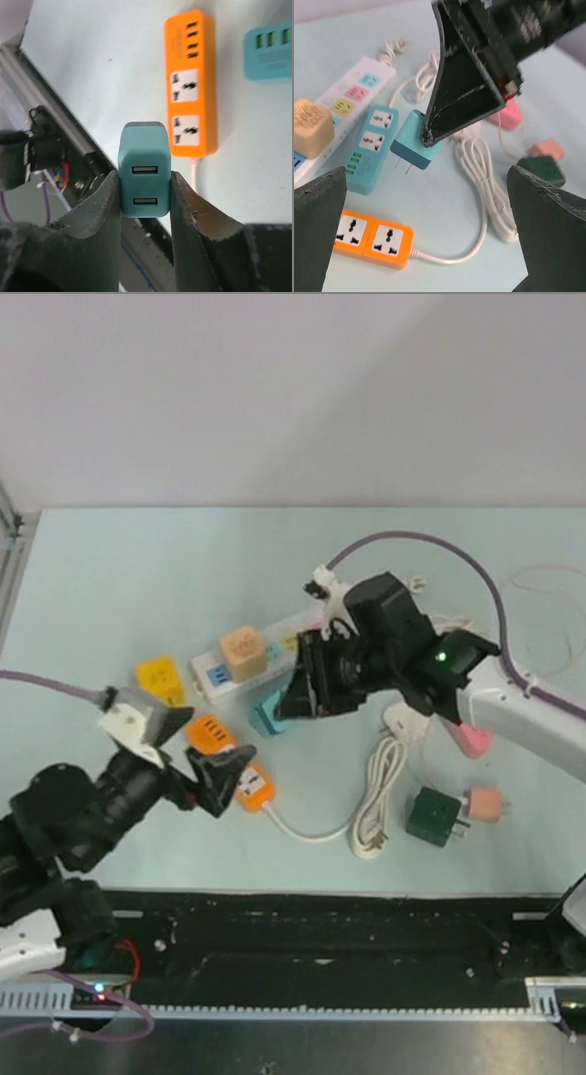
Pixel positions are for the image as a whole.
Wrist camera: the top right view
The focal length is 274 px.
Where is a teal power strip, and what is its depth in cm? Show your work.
Location: (371, 149)
Edge pixels: (355, 143), (386, 155)
Span in the image = √((386 − 355)² + (155 − 143)²) = 33 px
Actual span ≈ 5.3 cm
Distance = focal length × actual span / span in the image = 274 × 5.3 / 33 = 44.0 cm
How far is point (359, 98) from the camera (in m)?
0.488
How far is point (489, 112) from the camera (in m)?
0.229
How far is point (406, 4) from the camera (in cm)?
77.9
